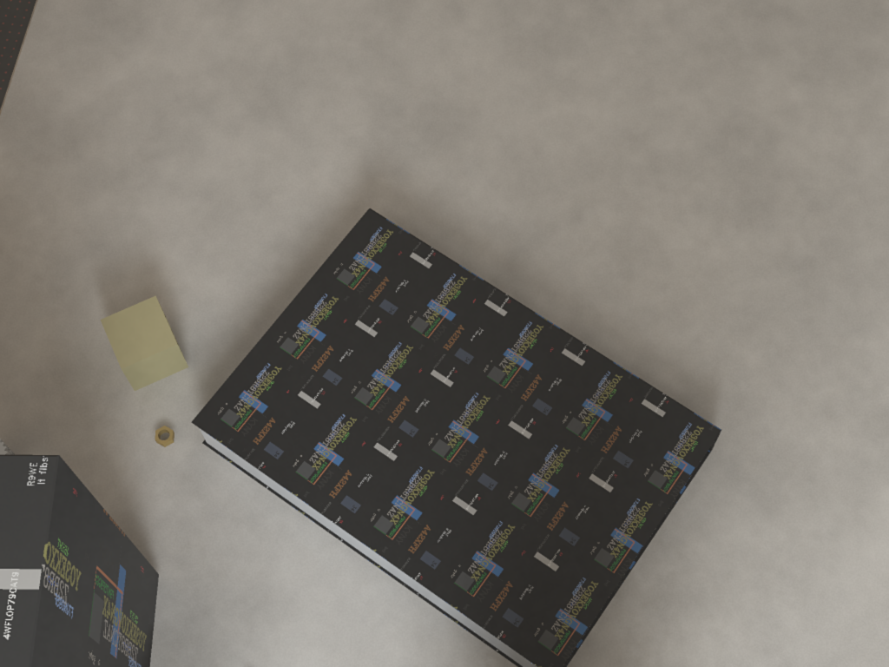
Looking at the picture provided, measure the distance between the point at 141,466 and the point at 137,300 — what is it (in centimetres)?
10.2

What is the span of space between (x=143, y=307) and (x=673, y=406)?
0.294 m

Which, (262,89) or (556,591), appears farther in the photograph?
(262,89)

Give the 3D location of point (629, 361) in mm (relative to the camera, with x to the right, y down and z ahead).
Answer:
(105, 16, 786)

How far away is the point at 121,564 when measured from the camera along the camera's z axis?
2.170ft

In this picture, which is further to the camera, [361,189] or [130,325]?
[361,189]

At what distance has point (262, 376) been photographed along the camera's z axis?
750 millimetres

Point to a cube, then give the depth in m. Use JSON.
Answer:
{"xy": [144, 343], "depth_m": 0.760}

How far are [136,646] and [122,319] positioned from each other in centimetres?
18.1

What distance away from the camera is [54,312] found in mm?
805

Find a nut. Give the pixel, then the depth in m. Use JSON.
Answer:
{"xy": [162, 431], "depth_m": 0.771}

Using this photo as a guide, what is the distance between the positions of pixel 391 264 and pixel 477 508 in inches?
5.85

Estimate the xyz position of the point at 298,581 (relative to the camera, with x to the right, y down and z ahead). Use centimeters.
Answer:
(-7.8, 13.1, 73.9)

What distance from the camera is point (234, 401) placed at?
744 millimetres

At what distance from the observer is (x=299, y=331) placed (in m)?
0.760

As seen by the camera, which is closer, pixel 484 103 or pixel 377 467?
pixel 377 467

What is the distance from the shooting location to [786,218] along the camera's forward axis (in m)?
0.821

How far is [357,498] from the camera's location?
2.367 feet

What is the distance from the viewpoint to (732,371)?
0.783 m
